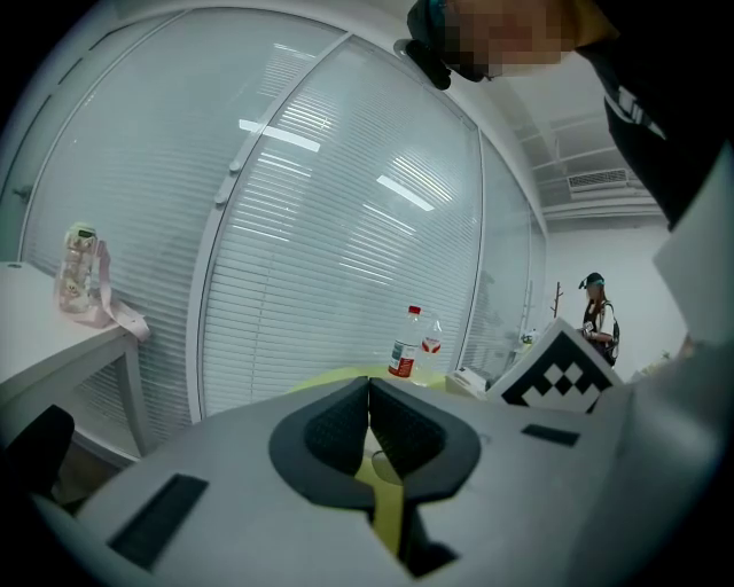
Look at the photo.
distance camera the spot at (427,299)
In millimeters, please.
702 millimeters
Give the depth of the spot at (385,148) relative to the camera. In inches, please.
22.2 inches
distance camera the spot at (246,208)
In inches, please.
15.3 inches
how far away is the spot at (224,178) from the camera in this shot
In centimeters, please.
33.1 centimeters
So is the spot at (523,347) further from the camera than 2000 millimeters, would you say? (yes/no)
no
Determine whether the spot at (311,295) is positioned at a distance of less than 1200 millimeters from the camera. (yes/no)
yes
